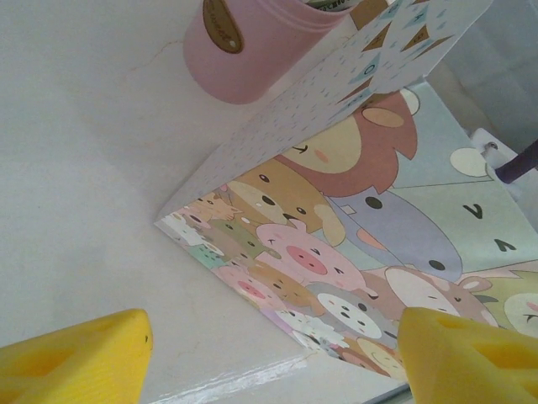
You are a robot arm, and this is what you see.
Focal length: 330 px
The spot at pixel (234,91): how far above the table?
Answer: Its height is 0.9 in.
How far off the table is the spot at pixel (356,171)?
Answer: It's 9.0 in up.
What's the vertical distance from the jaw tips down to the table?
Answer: The drop is 9.0 in.
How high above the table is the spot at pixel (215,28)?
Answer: Its height is 3.0 in.
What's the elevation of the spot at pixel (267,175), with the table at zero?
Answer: It's 7.4 in up.
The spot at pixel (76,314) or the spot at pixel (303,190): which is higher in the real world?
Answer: It's the spot at pixel (303,190).
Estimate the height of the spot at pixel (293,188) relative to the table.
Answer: Its height is 7.7 in.
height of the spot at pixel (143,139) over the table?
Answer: It's 0.0 in up.
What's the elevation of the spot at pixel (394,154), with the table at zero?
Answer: It's 9.7 in up.
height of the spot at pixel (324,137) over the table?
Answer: It's 9.0 in up.
